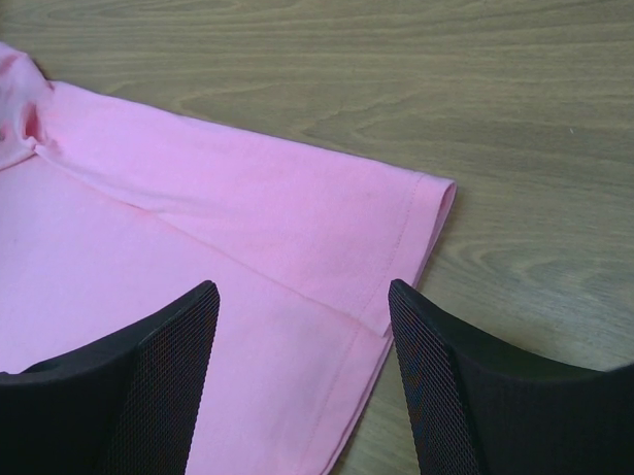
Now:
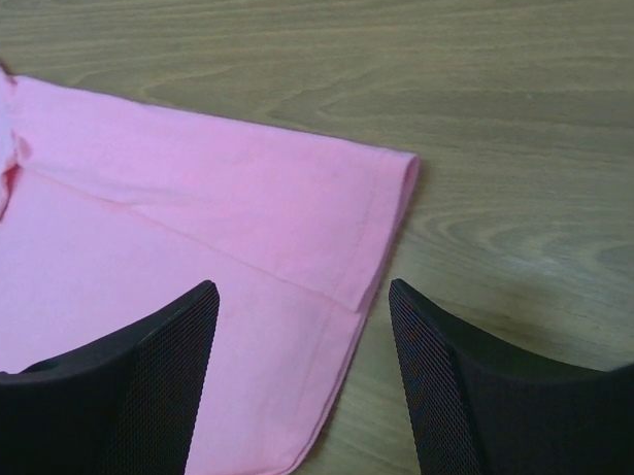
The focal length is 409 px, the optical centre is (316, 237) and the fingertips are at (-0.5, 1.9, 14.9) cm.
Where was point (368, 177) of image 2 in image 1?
[403, 200]
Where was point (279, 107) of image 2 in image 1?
[315, 126]
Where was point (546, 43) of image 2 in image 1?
[591, 80]
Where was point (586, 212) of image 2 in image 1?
[628, 250]
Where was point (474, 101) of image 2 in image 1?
[515, 132]
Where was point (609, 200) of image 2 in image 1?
out of view
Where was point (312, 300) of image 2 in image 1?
[337, 321]
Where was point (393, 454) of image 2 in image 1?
out of view
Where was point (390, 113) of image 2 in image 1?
[427, 139]
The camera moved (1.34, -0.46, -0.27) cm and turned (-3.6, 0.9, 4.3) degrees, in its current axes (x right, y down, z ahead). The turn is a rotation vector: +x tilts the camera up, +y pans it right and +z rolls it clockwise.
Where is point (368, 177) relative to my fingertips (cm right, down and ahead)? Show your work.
In image 1: (403, 200)
Lens distortion: small
With the camera's turn undone = (403, 200) rotated by (3.6, -0.9, -4.3) degrees = (393, 168)
Parallax in x = 393 − 368 = 25 px
Pixels from centre = 393 − 316 = 77 px
Depth = (focal length × move right − pixels from centre × move ahead) / parallax = (409 × 1.34 − 77 × (-0.27)) / 25 = (548.06 − (-20.79)) / 25 = 568.85 / 25 = 22.8 cm
Right of the camera = (x − centre x) × depth / focal length = (368 − 316) × 22.8 / 409 = 2.9 cm
Down from the camera = (y − centre y) × depth / focal length = (177 − 237) × 22.8 / 409 = -3.3 cm
From the fingertips = (right, down, depth) − fingertips = (2.9, -3.3, 22.8) − (-0.5, 1.9, 14.9) = (3.4, -5.2, 7.9) cm
Would the fingertips close on that exact spot? no
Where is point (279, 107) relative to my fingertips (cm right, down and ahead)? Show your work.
In image 1: (315, 126)
Lens distortion: small
With the camera's turn undone = (315, 126) rotated by (3.6, -0.9, -4.3) degrees = (299, 99)
Parallax in x = 299 − 279 = 20 px
Pixels from centre = 299 − 316 = -17 px
Depth = (focal length × move right − pixels from centre × move ahead) / parallax = (409 × 1.34 − (-17) × (-0.27)) / 20 = (548.06 − 4.59) / 20 = 543.47 / 20 = 27.2 cm
Right of the camera = (x − centre x) × depth / focal length = (279 − 316) × 27.2 / 409 = -2.5 cm
Down from the camera = (y − centre y) × depth / focal length = (107 − 237) × 27.2 / 409 = -8.6 cm
From the fingertips = (right, down, depth) − fingertips = (-2.5, -8.6, 27.2) − (-0.5, 1.9, 14.9) = (-2.0, -10.5, 12.3) cm
Would the fingertips close on that exact spot? no
